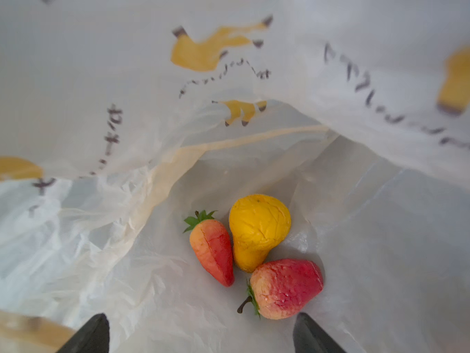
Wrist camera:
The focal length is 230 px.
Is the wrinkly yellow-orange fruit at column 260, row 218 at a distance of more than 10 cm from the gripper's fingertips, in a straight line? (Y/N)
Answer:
Y
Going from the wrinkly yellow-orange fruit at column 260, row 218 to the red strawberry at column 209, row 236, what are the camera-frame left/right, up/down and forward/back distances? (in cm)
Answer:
5.1 to the left / 2.2 down / 2.5 forward
